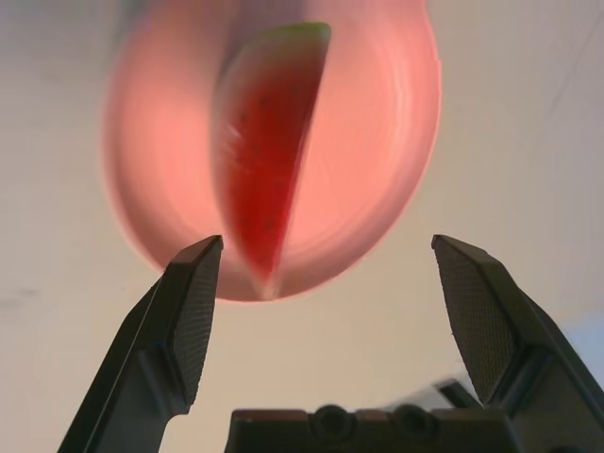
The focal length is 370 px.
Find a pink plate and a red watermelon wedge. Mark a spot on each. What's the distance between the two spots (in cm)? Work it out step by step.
Pink plate: at (377, 122), depth ≈ 23.6 cm
Red watermelon wedge: at (269, 142), depth ≈ 21.0 cm
Difference in the image plane ≈ 6.9 cm
Depth difference = 23.6 − 21.0 = 2.6 cm
Total distance = √(difference in the image plane² + depth difference²) = √(6.9² + 2.6²) = 7.4 cm
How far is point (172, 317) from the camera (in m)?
0.086
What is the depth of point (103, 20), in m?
0.153
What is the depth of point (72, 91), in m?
0.161
